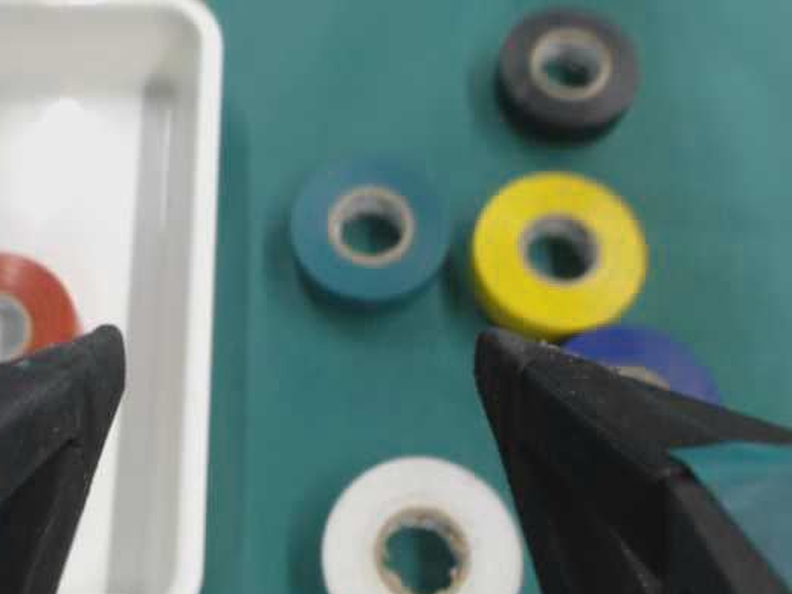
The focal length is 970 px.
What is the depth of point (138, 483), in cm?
40.4
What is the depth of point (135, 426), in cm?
41.3
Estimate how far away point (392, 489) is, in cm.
38.2
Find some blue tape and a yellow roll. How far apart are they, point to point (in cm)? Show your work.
Blue tape: pixel (339, 275), depth ≈ 42.1 cm
Yellow roll: pixel (569, 206), depth ≈ 43.3 cm
Offset in the image plane ≈ 10.8 cm
Depth offset = 43.3 − 42.1 = 1.2 cm
Distance = √(offset in the image plane² + depth offset²) = √(10.8² + 1.2²) = 10.9 cm
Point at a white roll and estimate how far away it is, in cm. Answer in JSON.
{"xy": [431, 493], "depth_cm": 38.1}
